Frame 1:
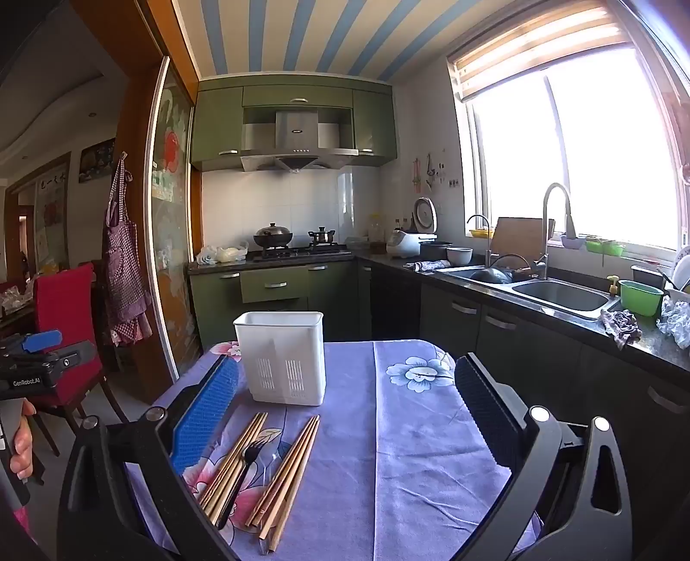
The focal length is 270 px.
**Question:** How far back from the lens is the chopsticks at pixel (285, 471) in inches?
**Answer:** 11.2

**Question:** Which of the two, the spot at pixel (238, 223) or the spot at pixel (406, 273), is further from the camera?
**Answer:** spot at pixel (238, 223)

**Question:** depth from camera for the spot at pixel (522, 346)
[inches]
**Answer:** 25.2

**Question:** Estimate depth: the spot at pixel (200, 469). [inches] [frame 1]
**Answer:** 10.4

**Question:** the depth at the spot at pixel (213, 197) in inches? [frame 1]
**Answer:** 84.1

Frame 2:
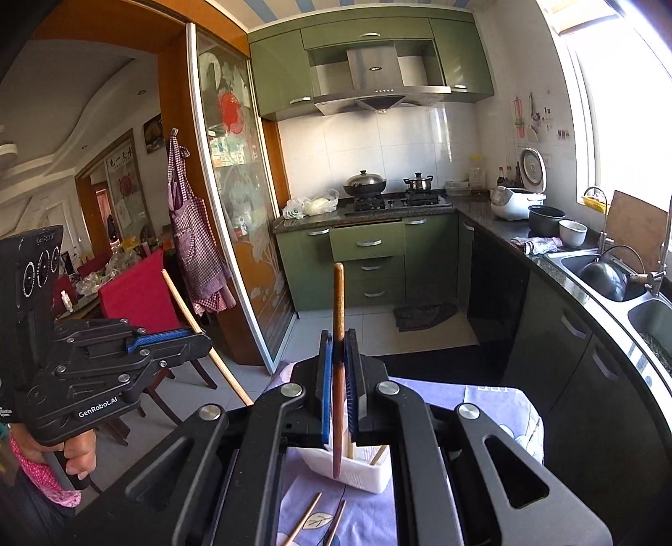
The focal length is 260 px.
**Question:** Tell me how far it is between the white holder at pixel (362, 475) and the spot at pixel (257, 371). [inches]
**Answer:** 59.7

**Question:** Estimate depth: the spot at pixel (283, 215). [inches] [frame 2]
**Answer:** 76.3

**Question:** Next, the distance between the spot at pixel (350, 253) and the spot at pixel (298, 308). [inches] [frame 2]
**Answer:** 27.3

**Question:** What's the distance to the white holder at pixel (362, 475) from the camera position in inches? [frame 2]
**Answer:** 10.7

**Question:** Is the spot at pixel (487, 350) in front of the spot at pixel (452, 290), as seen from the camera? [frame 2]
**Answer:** yes

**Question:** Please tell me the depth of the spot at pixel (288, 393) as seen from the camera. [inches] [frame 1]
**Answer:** 16.9

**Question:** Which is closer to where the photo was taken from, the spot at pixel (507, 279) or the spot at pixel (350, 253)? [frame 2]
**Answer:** spot at pixel (507, 279)

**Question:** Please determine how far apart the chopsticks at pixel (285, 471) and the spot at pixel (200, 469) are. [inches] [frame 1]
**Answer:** 4.9

